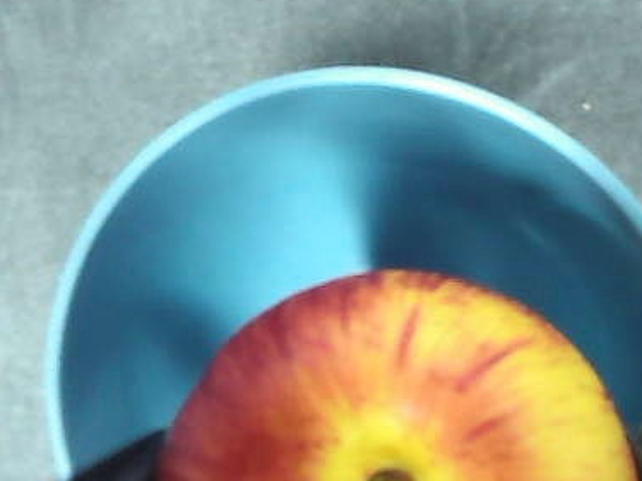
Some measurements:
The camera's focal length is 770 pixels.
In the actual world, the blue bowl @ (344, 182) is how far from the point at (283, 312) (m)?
About 0.074 m
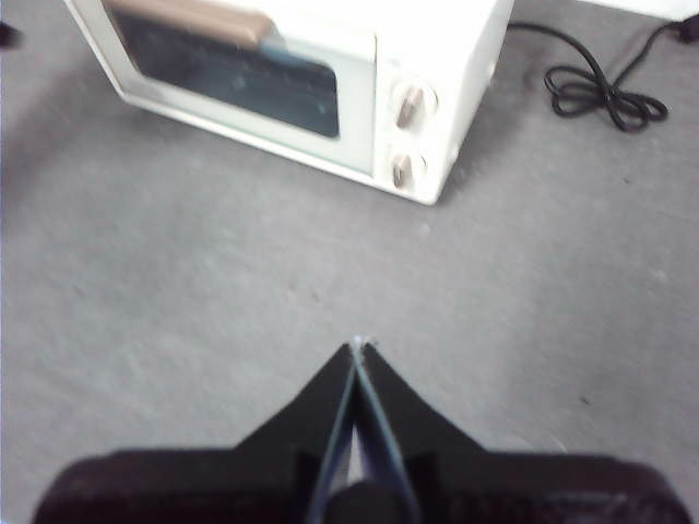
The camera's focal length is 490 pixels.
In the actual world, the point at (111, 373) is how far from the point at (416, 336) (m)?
About 0.267 m
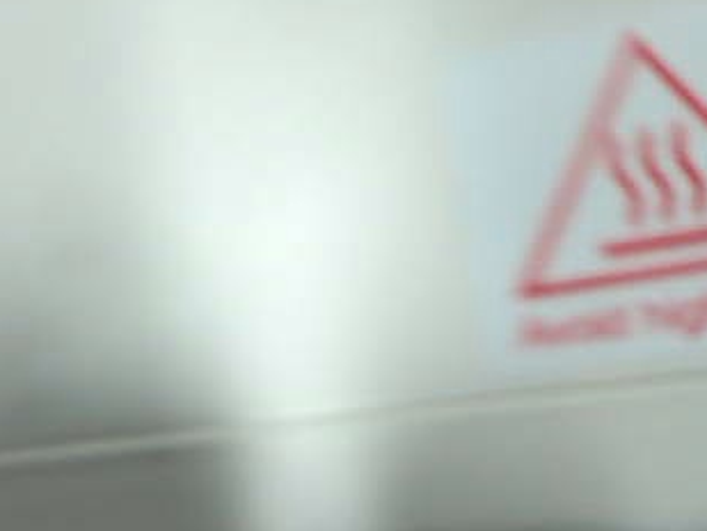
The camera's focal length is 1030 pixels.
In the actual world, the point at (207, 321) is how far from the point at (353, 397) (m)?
About 0.013 m
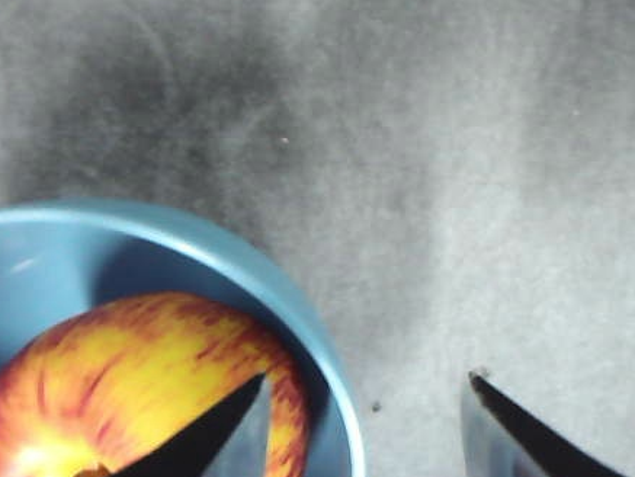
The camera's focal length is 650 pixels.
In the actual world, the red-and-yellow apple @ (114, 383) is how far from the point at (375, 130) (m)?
About 0.091 m
